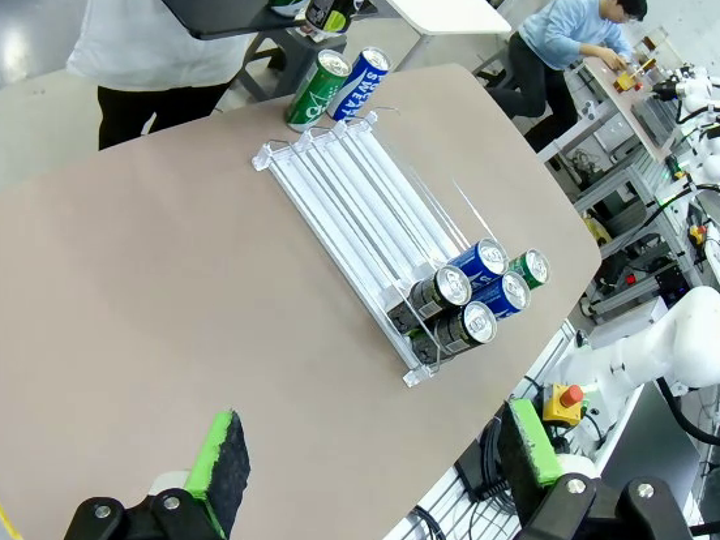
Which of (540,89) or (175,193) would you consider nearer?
(175,193)

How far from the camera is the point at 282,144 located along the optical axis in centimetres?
67.5

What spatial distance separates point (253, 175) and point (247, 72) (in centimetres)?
148.2

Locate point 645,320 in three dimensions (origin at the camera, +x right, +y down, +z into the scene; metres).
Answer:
(1.436, 0.241, 2.070)

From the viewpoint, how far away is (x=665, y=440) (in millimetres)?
1043

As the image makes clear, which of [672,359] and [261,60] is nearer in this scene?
[672,359]

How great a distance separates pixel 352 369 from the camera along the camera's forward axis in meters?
0.586

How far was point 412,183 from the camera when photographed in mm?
789

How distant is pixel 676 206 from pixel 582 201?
0.551 m

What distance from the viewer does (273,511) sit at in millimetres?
463

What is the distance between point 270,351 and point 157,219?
0.692 feet

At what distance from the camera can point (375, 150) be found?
0.763 m

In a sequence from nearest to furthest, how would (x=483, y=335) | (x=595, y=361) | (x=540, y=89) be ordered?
(x=483, y=335), (x=595, y=361), (x=540, y=89)

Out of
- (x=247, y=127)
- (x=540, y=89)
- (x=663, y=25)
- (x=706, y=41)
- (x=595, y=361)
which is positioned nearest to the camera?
(x=247, y=127)

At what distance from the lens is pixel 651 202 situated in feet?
6.511

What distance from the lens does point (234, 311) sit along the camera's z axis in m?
0.540

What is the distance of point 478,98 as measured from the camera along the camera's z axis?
3.447 feet

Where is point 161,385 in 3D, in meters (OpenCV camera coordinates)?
(-0.211, 0.122, 0.462)

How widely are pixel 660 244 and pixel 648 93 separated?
2.834 ft

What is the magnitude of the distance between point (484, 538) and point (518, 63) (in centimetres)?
227.6

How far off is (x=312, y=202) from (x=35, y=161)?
1274 mm

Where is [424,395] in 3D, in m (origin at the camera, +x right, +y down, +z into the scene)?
(0.089, 0.171, 0.624)

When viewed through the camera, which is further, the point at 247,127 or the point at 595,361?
the point at 595,361
